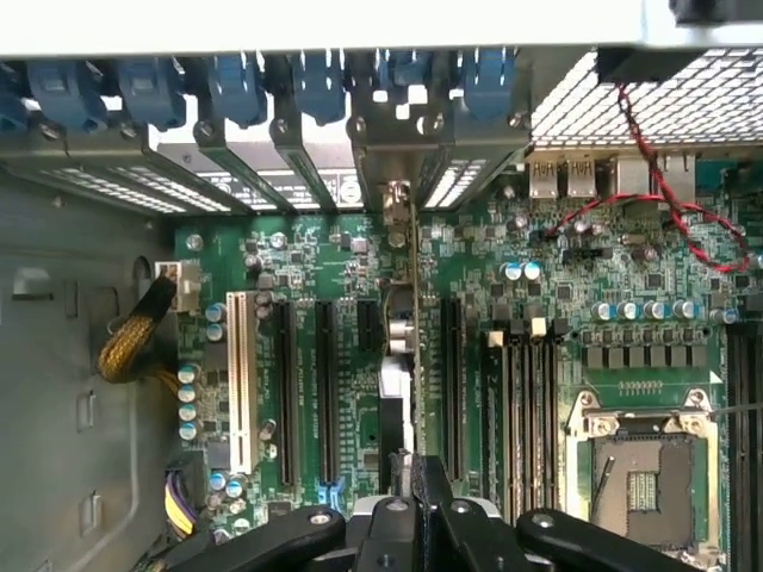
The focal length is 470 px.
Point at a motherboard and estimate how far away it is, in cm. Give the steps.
Position in the image: (565, 354)
Edge pixels: (179, 341), (727, 379)
Size in the image = sqrt((727 - 179)**2 + (379 - 341)**2) = 549 px
Actual size ~ 27.6 cm
Distance = focal length * actual size / size in the image = 470 * 27.6 / 549 = 23.6 cm
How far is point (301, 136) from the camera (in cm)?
12.5
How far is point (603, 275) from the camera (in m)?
0.233
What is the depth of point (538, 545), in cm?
8.5
